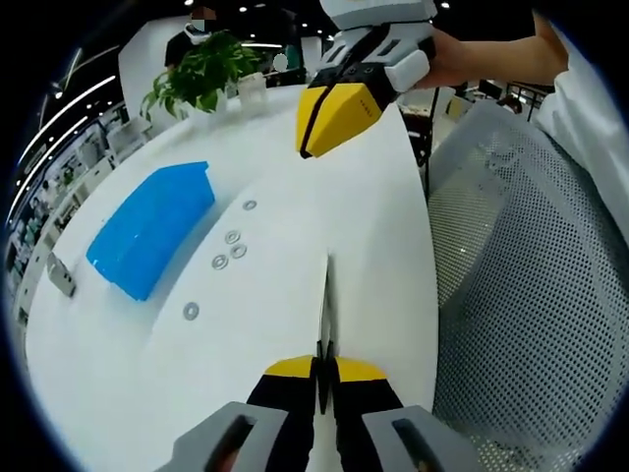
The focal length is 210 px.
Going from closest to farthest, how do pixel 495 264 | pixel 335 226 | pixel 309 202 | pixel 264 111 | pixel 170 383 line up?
pixel 170 383 → pixel 495 264 → pixel 335 226 → pixel 309 202 → pixel 264 111

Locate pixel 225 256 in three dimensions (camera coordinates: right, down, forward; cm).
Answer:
(-9.2, 0.1, 17.5)

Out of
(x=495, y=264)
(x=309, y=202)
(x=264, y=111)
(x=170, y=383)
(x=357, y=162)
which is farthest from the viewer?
(x=264, y=111)

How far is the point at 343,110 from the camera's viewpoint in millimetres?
86

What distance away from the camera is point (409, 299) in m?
0.15

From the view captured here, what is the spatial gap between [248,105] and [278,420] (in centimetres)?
66.6

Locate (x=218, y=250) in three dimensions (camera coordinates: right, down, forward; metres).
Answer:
(-0.102, -0.005, 0.180)

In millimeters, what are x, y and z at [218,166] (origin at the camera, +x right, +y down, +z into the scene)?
(-179, -148, 290)

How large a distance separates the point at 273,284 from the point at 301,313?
0.107 feet

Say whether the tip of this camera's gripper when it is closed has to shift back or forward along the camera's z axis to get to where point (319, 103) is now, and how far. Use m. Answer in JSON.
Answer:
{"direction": "back", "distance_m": 0.020}

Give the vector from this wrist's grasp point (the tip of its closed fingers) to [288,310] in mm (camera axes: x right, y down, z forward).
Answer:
(-30, -19, 29)

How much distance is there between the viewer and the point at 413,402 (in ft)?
0.33

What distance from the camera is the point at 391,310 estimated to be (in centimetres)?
14.2

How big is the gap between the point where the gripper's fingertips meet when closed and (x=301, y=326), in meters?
0.03

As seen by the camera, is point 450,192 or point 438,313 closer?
point 438,313

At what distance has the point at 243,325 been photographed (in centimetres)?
13.6

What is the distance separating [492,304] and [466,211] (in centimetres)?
11.0

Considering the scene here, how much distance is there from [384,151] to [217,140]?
378 mm

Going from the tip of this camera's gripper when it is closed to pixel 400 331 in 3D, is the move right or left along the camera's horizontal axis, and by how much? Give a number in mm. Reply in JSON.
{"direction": "right", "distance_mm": 49}

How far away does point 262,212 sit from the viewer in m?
0.21

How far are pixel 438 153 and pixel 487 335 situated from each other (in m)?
0.26

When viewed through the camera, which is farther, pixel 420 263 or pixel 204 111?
pixel 204 111

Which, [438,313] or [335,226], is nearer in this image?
[438,313]

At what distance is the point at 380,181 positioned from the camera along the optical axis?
24.4 centimetres

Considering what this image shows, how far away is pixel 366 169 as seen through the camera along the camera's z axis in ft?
0.86

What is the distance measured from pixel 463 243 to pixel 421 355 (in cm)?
11.9

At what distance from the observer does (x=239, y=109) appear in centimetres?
62.3
